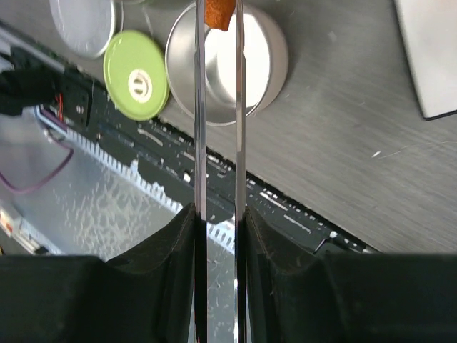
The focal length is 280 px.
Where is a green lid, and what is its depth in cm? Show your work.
Pixel: (133, 63)
Edge pixels: (128, 31), (142, 120)
Size in pixels = sqrt((142 - 128)^2 + (120 - 31)^2) = 90 px
True size: about 11.5 cm
Distance from the camera = focal length * true size / size in pixels = 280 * 11.5 / 90 = 35.8 cm
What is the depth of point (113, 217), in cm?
53.9
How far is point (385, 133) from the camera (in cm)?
27.6
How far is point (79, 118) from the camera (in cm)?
47.4
